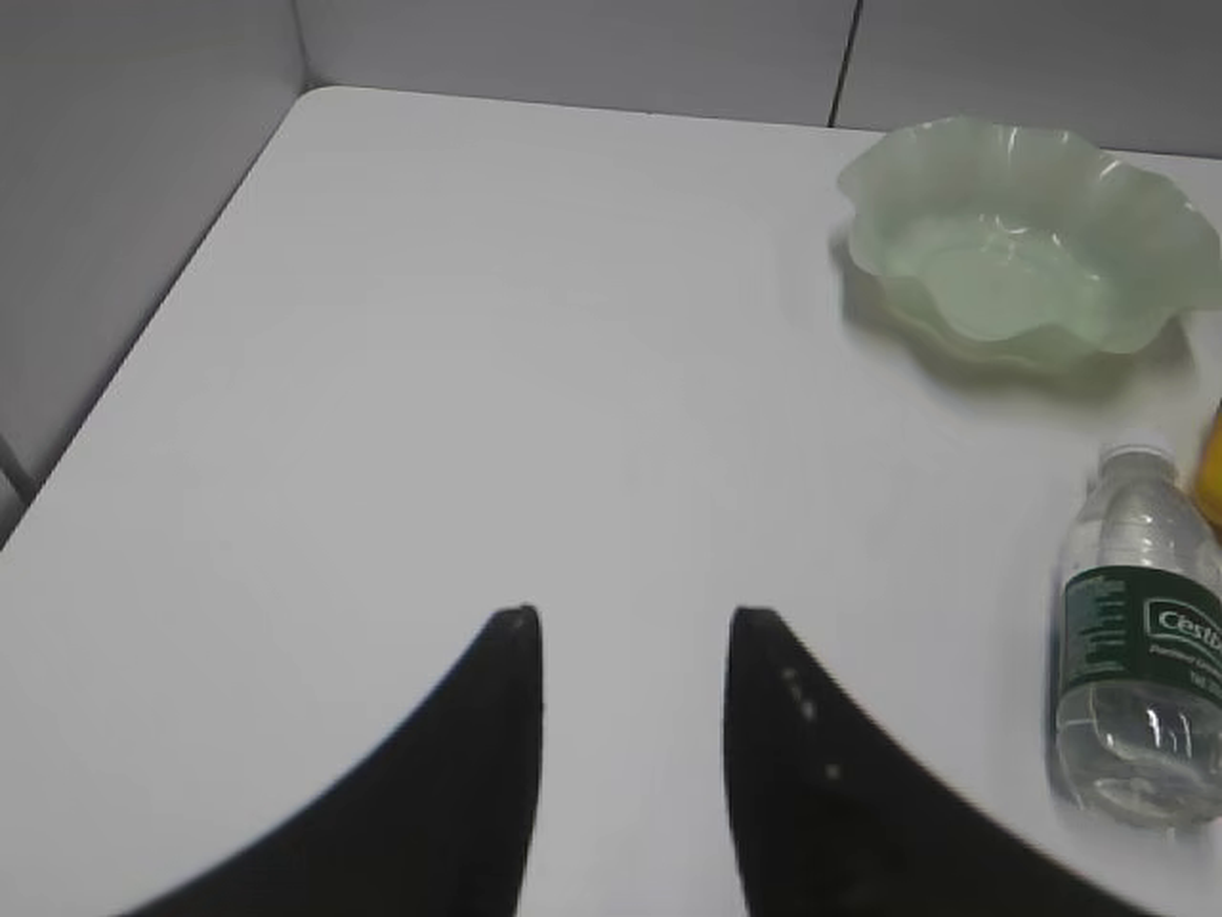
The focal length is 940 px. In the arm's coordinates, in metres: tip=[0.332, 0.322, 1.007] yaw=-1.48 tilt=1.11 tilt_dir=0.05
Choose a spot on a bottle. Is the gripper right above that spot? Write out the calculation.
Bottle: pixel (1142, 660)
Where the gripper would land: below the picture
Gap right in the picture ≈ 0.194 m
Gap up in the picture ≈ 0.105 m
Picture right, in the arm's axes = (cos(yaw), sin(yaw)) = (cos(-1.48), sin(-1.48)) = (0.091, -0.996)
Picture up, in the arm's axes = (-sin(yaw), cos(yaw)) = (0.996, 0.091)
Move = gap right × picture right + gap up × picture up = 0.194 × (0.091, -0.996) + 0.105 × (0.996, 0.091) = (0.122, -0.184) m
Goal = tip + move = (0.332, 0.322) + (0.122, -0.184) = (0.454, 0.138) m
Length of the move = √(0.122² + (-0.184)²) = 0.221 m
Lined up (within 0.02 m)? 0.221 ≥ 0.02, so no
